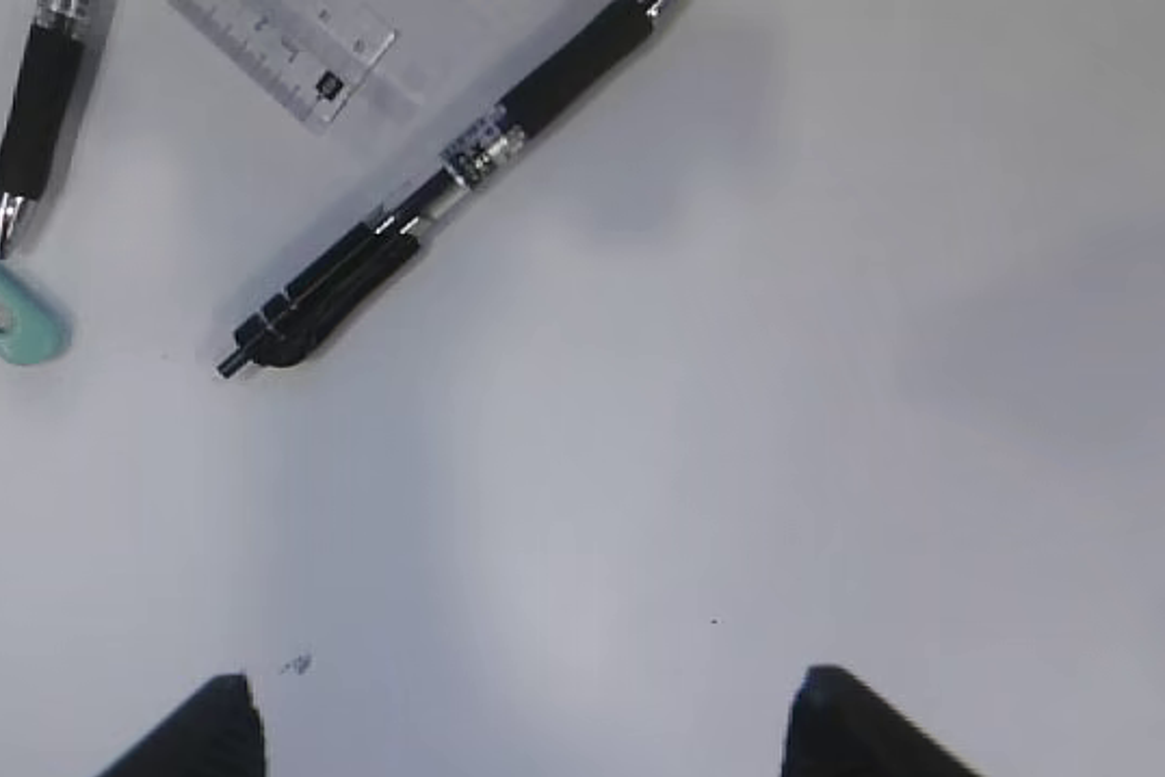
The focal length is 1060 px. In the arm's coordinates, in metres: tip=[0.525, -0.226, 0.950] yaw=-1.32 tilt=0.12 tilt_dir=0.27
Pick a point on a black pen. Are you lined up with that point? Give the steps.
Black pen: at (427, 193)
Where the gripper would land: (508, 394)
Offset right in the picture ≈ -0.019 m
Offset up in the picture ≈ 0.049 m
Picture right, in the arm's axes = (cos(yaw), sin(yaw)) = (cos(-1.32), sin(-1.32)) = (0.248, -0.969)
Picture up, in the arm's axes = (-sin(yaw), cos(yaw)) = (0.969, 0.248)
Move = offset right · picture right + offset up · picture up = -0.019 · (0.248, -0.969) + 0.049 · (0.969, 0.248) = (0.043, 0.031) m
Goal = tip + move = (0.525, -0.226) + (0.043, 0.031) = (0.568, -0.195) m
Distance to move = √(0.043² + 0.031²) = 0.053 m
Lined up (within 0.02 m)? 0.053 ≥ 0.02, so no
